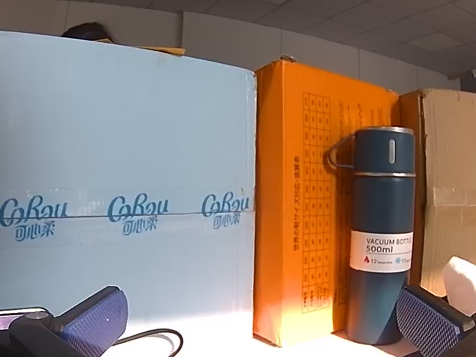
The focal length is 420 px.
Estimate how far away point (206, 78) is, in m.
0.362
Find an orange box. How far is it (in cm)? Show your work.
Location: (307, 109)
Edges: (325, 333), (327, 72)
Apparent span = sqrt((327 - 325)^2 + (333 - 72)^2) = 261 px
Real span ≈ 27.9 cm
Distance from the camera = focal length * real span / apparent span = 420 * 27.9 / 261 = 44.9 cm
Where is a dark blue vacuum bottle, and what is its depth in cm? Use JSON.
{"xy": [384, 180], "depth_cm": 38.9}
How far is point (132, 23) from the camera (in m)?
3.815
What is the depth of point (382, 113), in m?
0.481
